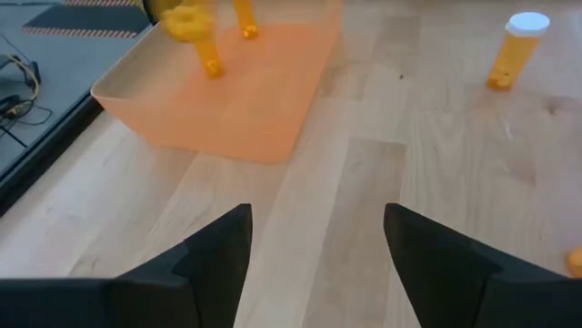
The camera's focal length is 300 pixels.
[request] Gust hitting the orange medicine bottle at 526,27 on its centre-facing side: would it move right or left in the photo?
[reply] right
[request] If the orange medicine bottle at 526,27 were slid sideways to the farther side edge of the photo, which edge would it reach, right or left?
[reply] left
